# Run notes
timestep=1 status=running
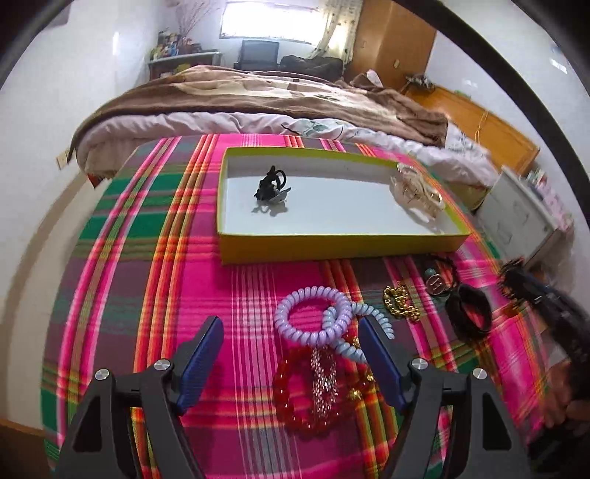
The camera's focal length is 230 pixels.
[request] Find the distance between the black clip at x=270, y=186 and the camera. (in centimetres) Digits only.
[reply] 21.8
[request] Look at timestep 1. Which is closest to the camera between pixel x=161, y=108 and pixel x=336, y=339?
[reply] pixel x=336, y=339
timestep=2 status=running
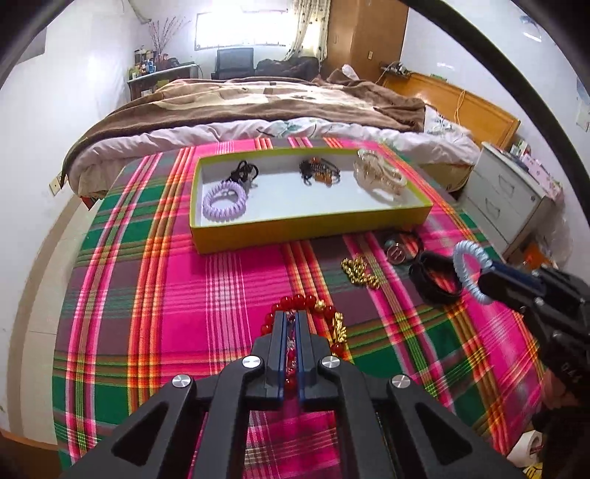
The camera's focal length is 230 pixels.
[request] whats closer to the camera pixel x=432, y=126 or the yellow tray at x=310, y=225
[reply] yellow tray at x=310, y=225
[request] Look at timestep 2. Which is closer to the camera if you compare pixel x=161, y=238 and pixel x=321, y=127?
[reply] pixel x=161, y=238
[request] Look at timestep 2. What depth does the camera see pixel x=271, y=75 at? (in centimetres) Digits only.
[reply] 179.6
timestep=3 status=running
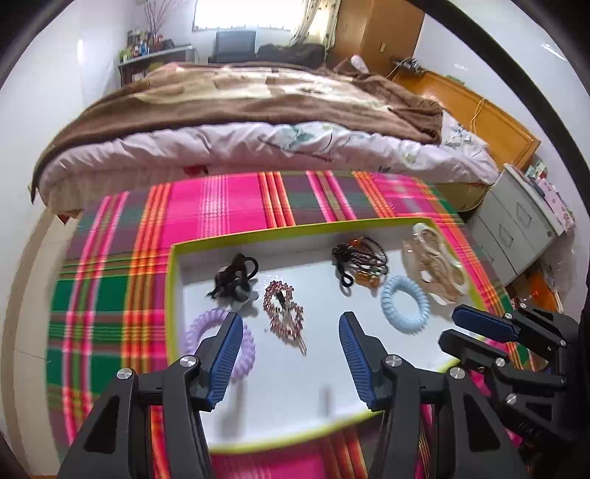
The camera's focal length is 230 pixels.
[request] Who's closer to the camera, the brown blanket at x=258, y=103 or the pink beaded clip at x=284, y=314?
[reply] pink beaded clip
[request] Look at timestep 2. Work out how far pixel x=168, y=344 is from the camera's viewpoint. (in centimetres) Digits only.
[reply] 14.4
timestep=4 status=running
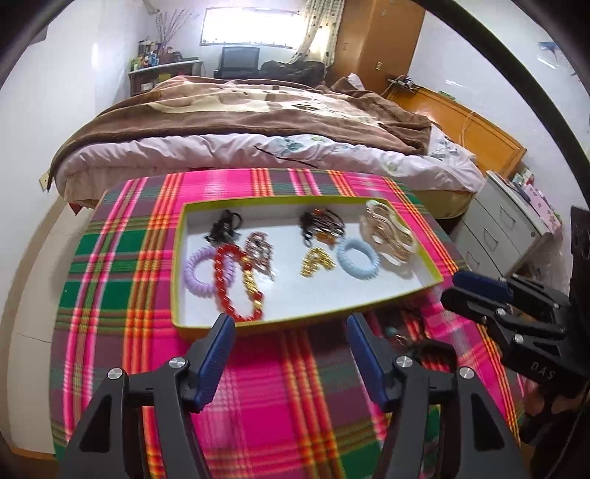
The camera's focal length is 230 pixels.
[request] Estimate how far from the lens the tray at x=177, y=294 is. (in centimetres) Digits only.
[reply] 17.1
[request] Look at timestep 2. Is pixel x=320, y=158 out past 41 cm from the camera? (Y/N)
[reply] N
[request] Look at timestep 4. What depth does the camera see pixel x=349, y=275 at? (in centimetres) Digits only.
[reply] 24.7
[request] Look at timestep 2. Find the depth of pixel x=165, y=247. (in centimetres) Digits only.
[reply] 20.4
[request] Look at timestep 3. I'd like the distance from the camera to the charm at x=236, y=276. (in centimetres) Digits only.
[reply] 17.1
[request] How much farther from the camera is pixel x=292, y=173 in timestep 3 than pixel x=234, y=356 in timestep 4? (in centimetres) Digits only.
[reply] 12.3
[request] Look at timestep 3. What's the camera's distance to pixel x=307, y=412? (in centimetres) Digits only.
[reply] 13.4
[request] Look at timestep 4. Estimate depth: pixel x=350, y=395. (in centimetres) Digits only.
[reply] 16.4
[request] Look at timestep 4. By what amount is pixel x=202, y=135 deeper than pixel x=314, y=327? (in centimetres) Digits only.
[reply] 35.5
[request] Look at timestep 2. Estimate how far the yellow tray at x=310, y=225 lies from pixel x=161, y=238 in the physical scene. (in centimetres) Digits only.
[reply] 15.6
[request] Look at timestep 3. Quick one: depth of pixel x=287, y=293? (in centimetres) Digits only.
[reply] 18.2
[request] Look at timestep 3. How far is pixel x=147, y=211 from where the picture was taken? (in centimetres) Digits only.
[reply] 22.2
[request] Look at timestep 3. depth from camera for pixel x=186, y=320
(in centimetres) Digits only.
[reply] 16.0
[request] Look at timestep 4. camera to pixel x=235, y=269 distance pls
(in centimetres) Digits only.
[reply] 22.3
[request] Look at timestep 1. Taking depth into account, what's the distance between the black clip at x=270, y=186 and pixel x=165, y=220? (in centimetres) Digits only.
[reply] 11.0
